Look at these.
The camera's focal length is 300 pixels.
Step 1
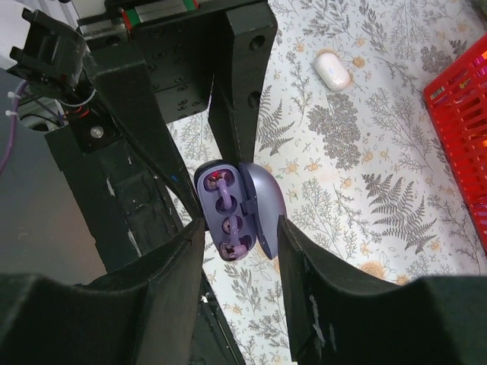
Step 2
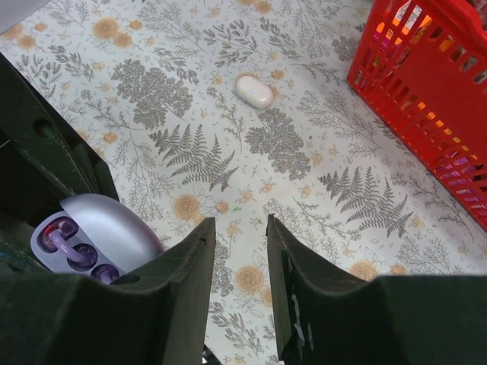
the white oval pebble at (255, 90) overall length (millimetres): 70
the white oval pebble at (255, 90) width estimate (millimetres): 40
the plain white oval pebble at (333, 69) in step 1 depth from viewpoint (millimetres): 484
